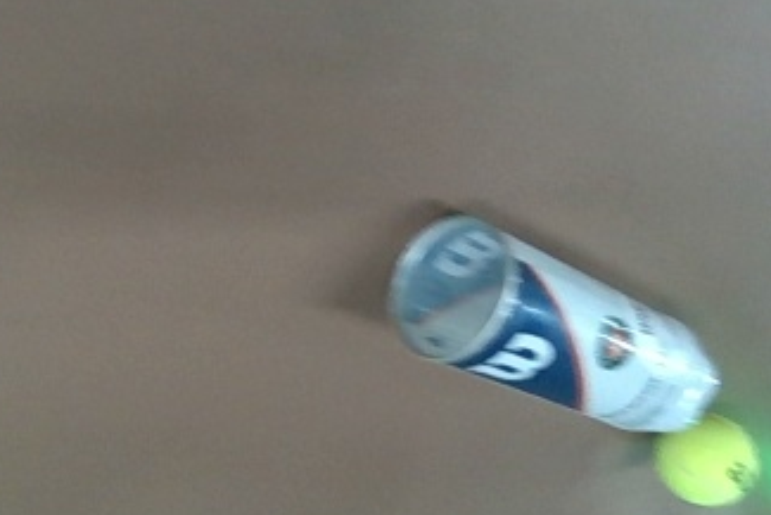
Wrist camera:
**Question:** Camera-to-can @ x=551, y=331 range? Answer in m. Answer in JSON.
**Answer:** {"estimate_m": 0.46}

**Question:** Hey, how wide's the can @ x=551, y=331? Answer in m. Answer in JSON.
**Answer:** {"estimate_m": 0.07}

